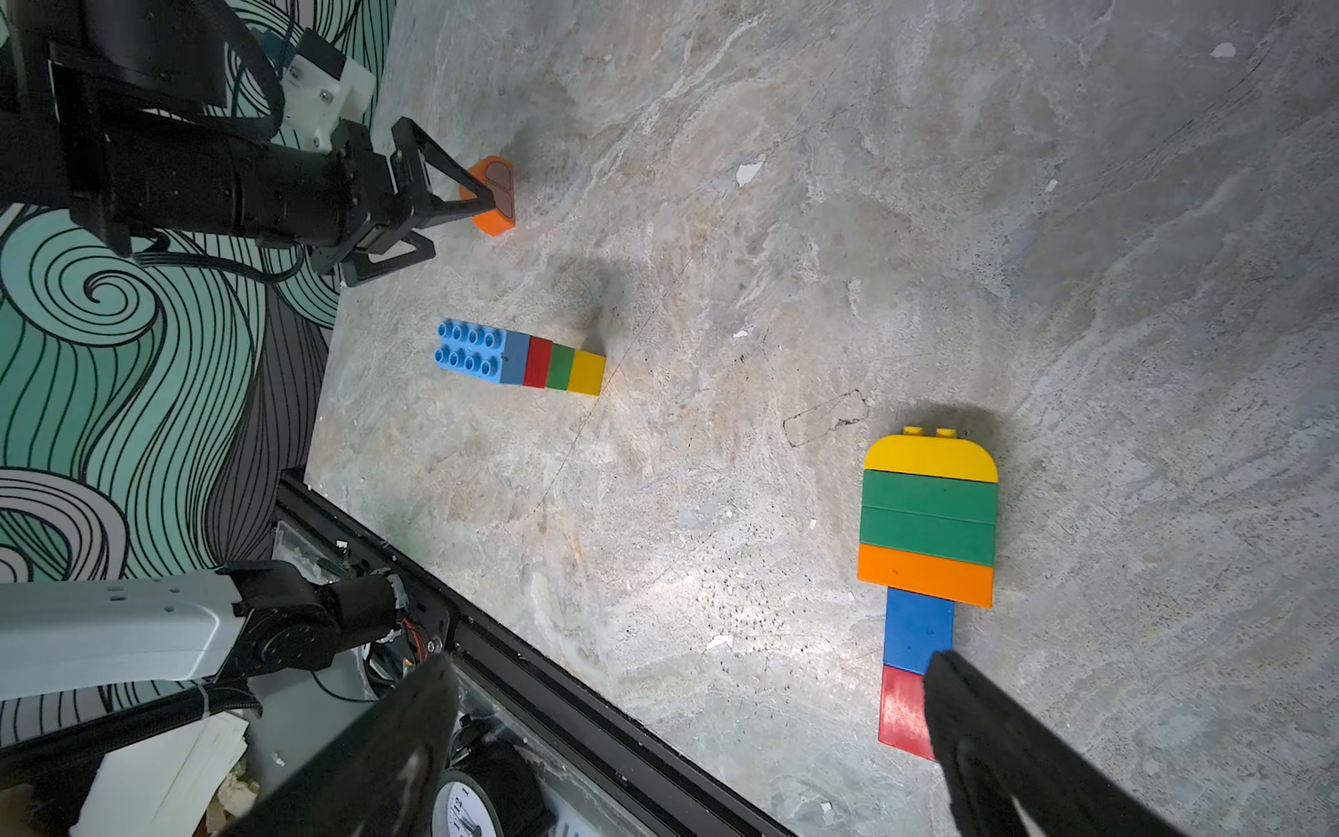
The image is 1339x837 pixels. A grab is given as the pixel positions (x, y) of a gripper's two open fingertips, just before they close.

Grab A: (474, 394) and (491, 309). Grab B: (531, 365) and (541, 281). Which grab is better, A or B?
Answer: A

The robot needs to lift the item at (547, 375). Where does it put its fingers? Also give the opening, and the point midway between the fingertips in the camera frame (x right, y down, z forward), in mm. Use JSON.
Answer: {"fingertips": [[497, 397], [510, 317]], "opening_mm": 53, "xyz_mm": [-124, -37, 330]}

